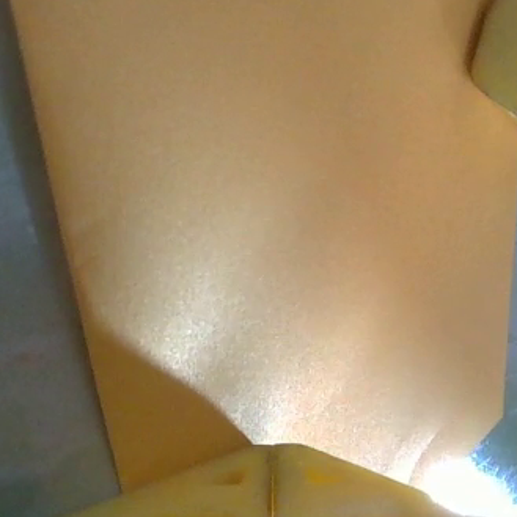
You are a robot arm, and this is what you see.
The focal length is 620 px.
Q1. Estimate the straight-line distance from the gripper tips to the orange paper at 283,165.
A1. 1.7 inches from the fingertips.

